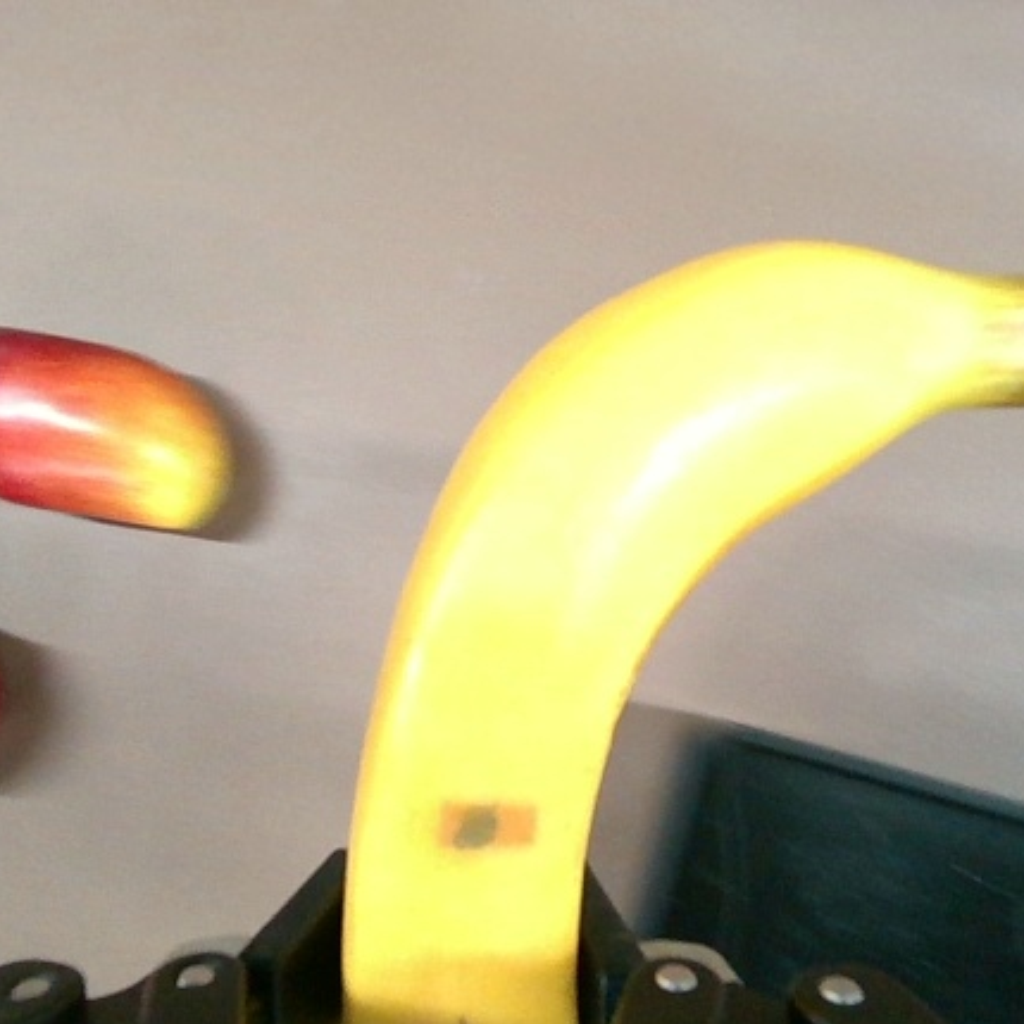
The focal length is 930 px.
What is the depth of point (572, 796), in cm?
11.8
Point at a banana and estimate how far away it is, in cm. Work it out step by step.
Pixel: (727, 386)
Opposite edges: (345, 1005), (914, 265)
Apparent size = sqrt((914 - 345)^2 + (1005 - 265)^2) = 933 px
Actual size: about 12.4 cm
Distance from the camera = focal length * actual size / apparent size = 930 * 12.4 / 933 = 12.4 cm
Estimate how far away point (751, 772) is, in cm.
34.1
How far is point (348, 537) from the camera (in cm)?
35.9
